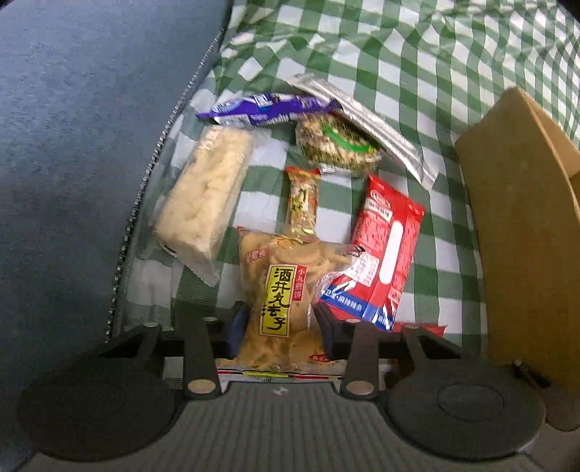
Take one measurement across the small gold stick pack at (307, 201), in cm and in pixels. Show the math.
Real size ≈ 2.2 cm
Opposite edges: (288, 200), (318, 203)
Size in pixels = sqrt((318 - 288)^2 + (203 - 200)^2) = 30 px
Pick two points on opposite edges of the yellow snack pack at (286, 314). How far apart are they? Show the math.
Real size ≈ 7.1 cm
Opposite edges: (279, 372), (297, 238)
Size in pixels = sqrt((297 - 279)^2 + (372 - 238)^2) = 135 px
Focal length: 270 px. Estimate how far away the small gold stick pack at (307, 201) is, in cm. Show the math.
Depth = focal length * real size / size in pixels = 270 * 2.2 / 30 = 19.8 cm
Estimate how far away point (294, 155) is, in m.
0.224
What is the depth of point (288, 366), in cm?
12.4
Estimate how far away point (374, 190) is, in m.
0.221
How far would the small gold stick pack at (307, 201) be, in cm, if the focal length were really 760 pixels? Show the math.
Depth = focal length * real size / size in pixels = 760 * 2.2 / 30 = 55.7 cm
